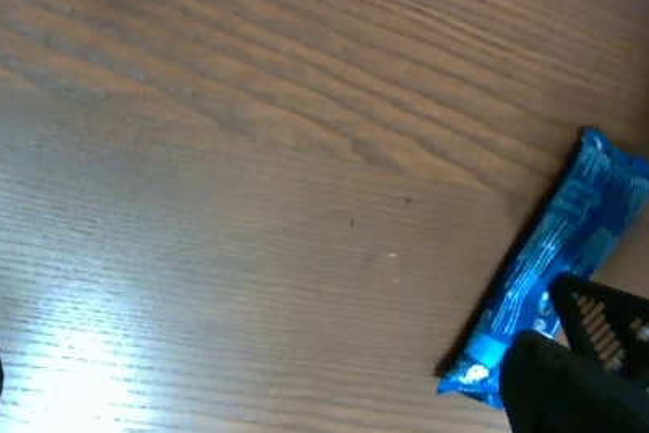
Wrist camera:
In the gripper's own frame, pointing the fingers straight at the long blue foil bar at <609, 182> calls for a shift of 23.5 cm right and 8.2 cm down.
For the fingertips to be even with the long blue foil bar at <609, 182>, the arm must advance 23.2 cm.
